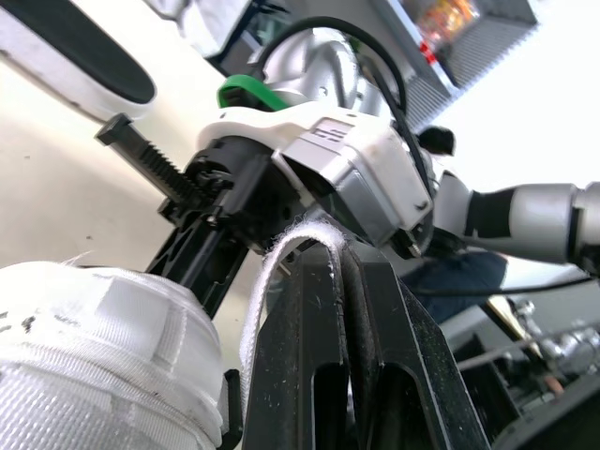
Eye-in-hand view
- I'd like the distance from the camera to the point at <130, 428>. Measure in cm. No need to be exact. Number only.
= 8
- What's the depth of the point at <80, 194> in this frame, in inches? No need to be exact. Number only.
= 8
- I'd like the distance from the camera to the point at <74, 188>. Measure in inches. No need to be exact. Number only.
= 8
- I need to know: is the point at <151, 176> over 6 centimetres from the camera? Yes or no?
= Yes
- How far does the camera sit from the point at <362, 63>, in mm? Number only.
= 202
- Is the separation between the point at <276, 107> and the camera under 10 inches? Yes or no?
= Yes
